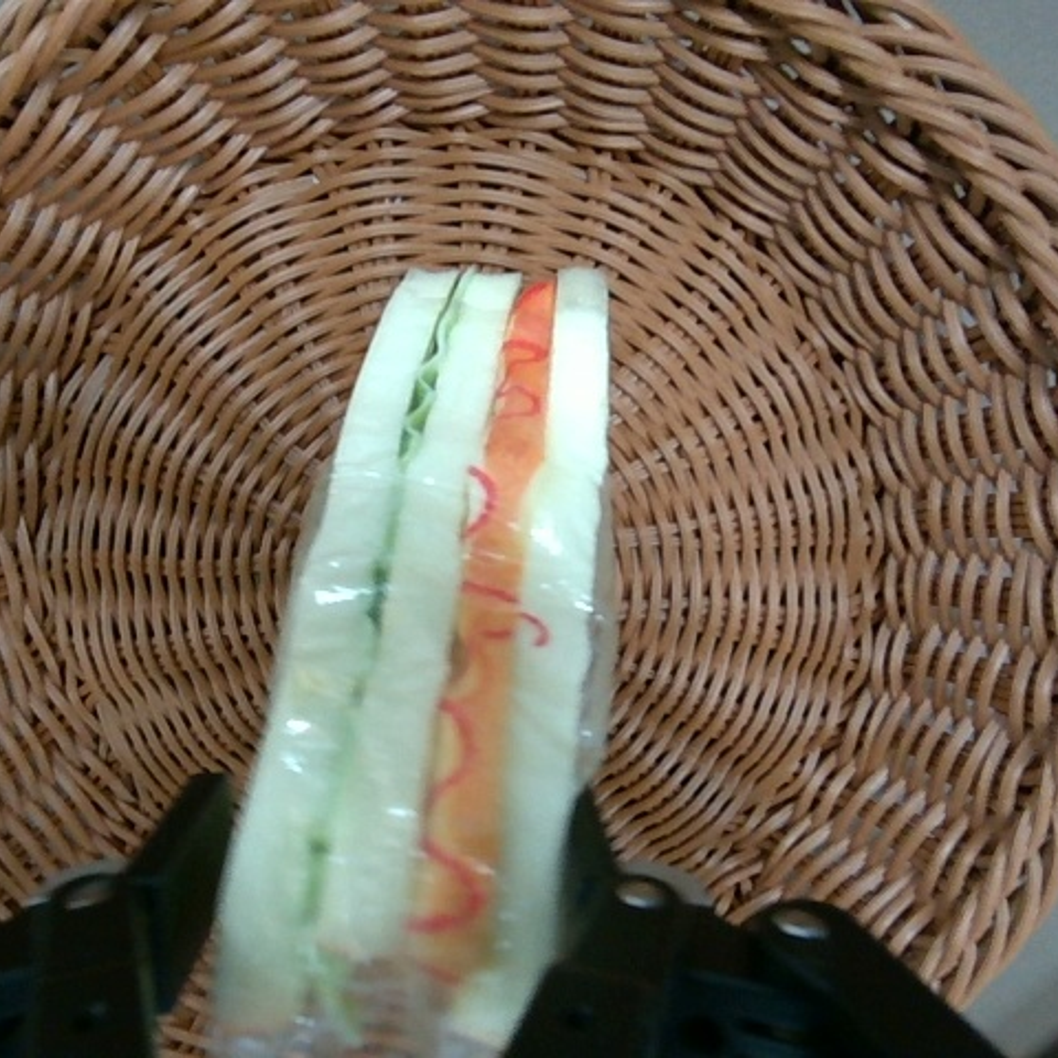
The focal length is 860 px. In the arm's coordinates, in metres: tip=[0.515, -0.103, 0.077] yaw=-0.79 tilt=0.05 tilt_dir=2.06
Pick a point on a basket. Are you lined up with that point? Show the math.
Basket: at (115, 258)
Spot straight below the gripper: (394, 814)
Offset right in the image ≈ -0.072 m
Offset up in the image ≈ 0.114 m
Image right, in the arm's axes = (cos(yaw), sin(yaw)) = (cos(-0.79), sin(-0.79)) = (0.704, -0.710)
Image up, in the arm's axes = (-sin(yaw), cos(yaw)) = (0.710, 0.704)
Move = offset right × image right + offset up × image up = -0.072 × (0.704, -0.710) + 0.114 × (0.710, 0.704) = (0.030, 0.131) m
Goal = tip + move = (0.515, -0.103) + (0.030, 0.131) = (0.545, 0.028) m
Length of the move = √(0.030² + 0.131²) = 0.134 m
Lined up (within 0.02 m)? 0.134 ≥ 0.02, so no
